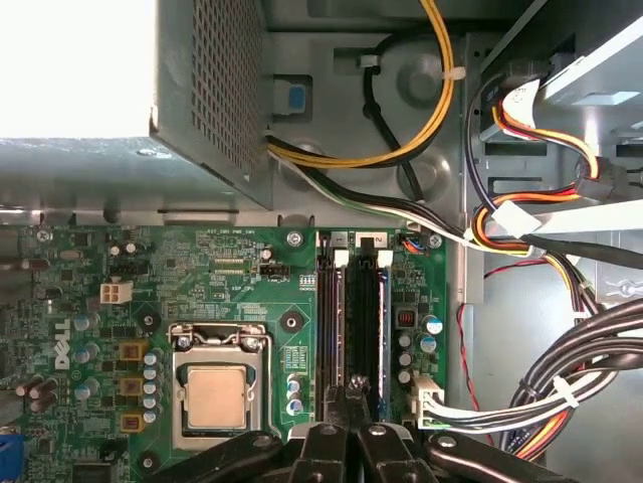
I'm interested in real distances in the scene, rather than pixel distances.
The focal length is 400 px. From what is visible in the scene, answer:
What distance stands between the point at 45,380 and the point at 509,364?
25.0cm

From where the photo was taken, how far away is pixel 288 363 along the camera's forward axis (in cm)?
20.6

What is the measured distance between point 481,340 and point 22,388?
9.48 inches

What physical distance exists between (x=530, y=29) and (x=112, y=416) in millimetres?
267

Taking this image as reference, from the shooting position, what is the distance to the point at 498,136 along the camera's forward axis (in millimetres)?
198

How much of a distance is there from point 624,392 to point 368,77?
9.02 inches

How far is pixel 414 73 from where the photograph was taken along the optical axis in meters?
0.216

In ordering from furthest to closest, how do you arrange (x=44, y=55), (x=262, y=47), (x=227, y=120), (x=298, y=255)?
1. (x=298, y=255)
2. (x=262, y=47)
3. (x=227, y=120)
4. (x=44, y=55)

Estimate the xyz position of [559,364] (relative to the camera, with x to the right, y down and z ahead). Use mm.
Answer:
(95, 47, 156)

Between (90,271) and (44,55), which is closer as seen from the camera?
(44,55)

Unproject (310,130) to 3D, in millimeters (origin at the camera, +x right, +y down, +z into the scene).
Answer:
(-5, -63, 216)

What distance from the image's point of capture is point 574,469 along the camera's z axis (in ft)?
0.739

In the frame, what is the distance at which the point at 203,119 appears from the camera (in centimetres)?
9.3

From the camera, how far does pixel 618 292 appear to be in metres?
0.155

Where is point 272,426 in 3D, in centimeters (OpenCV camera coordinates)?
(-2.4, 9.2, 20.4)

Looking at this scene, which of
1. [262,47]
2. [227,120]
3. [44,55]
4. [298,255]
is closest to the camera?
[44,55]

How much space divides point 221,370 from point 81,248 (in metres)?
0.098

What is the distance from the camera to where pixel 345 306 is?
197 mm

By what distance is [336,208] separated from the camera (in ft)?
0.702

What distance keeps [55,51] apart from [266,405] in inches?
7.11

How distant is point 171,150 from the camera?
0.249ft

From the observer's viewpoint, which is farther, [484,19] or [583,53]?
[484,19]

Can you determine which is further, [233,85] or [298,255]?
[298,255]
